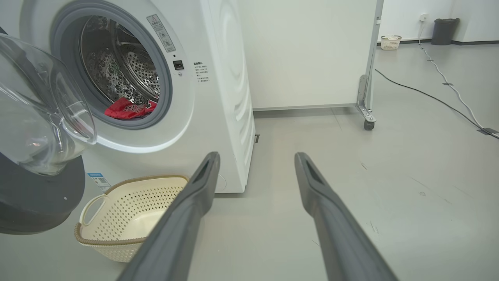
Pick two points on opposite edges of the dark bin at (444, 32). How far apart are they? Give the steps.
Real size ~ 27.2 cm
Edge pixels: (442, 45), (447, 19)
Apparent size = sqrt((447 - 442)**2 + (45 - 19)**2) = 26 px
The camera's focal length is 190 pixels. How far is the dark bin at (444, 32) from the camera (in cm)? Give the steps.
Depth = focal length * real size / apparent size = 190 * 27.2 / 26 = 198.8 cm
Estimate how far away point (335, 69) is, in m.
0.934
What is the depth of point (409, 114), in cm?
101.3
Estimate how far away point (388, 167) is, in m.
0.718
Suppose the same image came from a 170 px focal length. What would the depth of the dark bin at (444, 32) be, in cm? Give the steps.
Depth = focal length * real size / apparent size = 170 * 27.2 / 26 = 177.8 cm
